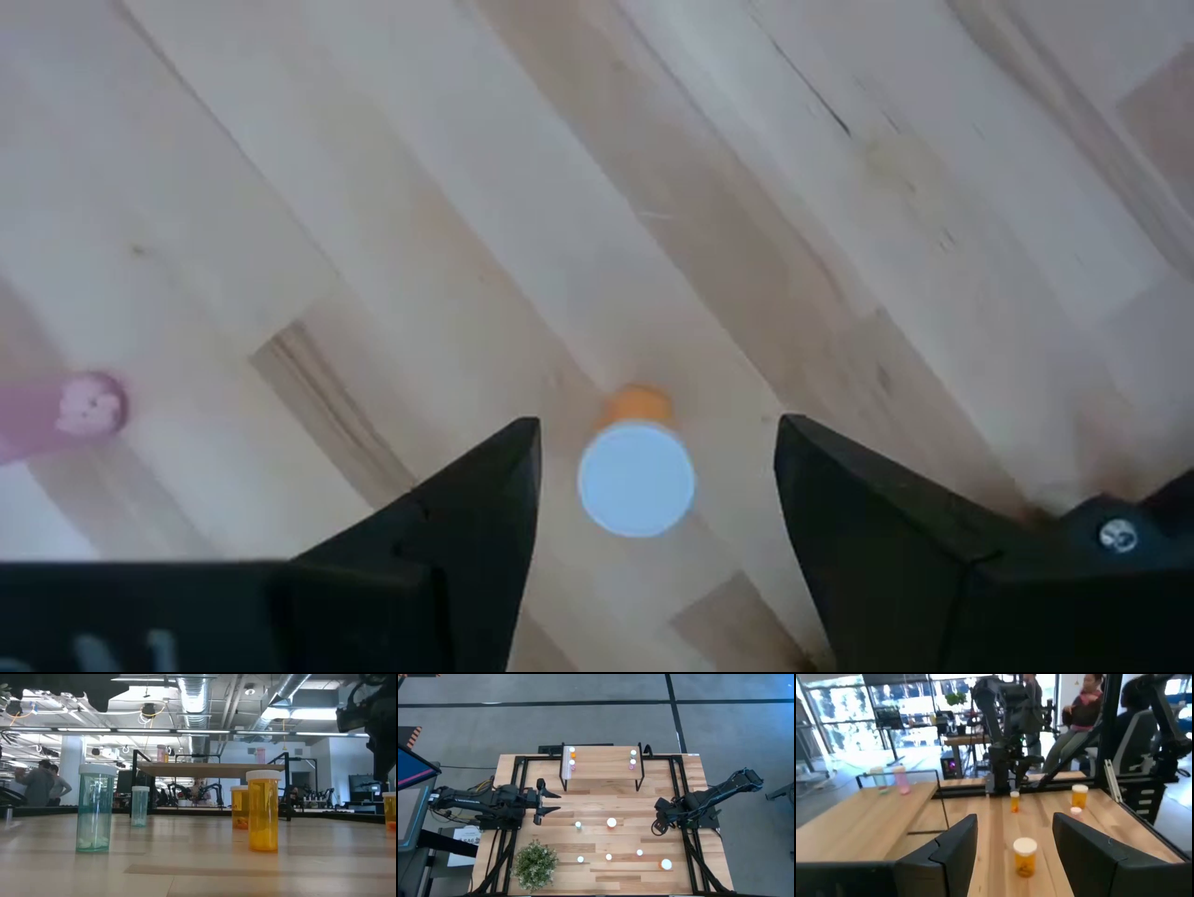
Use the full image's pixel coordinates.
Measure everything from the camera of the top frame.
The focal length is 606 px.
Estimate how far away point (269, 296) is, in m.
0.200
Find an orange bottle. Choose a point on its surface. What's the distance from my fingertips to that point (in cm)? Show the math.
Where the fingertips would meet: pixel (664, 445), depth ~ 10.9 cm
Orange bottle: pixel (634, 467), depth ~ 13.5 cm
Forward = object depth - fingertip depth = 13.5 - 10.9 = 2.6 cm
Right of the fingertips ~ -0.4 cm
Down from the fingertips ~ 0.9 cm
Distance = sqrt(forward**2 + right**2 + down**2) = sqrt(2.6**2 + (-0.4)**2 + 0.9**2) = 2.8 cm
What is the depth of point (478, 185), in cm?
19.1
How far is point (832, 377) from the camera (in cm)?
19.3
